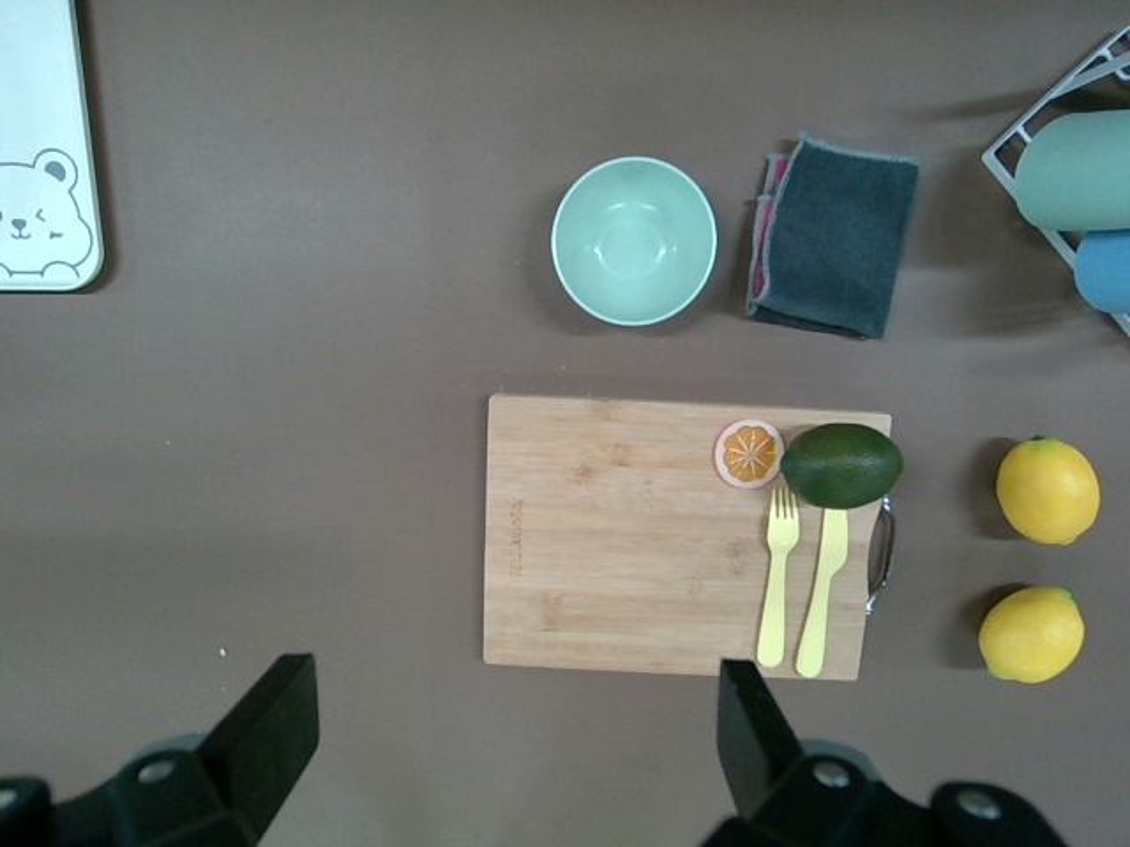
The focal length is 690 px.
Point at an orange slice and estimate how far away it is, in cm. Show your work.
Position in the image: (747, 449)
Opposite edges: (714, 454), (781, 454)
Span in the image = 781 - 714 = 67 px
Real span: about 5.4 cm
Distance from the camera = focal length * real span / span in the image = 690 * 5.4 / 67 = 55.6 cm
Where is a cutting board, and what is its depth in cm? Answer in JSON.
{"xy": [625, 563], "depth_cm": 57.9}
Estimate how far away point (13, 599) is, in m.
0.612
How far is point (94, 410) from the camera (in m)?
0.584
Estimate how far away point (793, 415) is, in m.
0.556
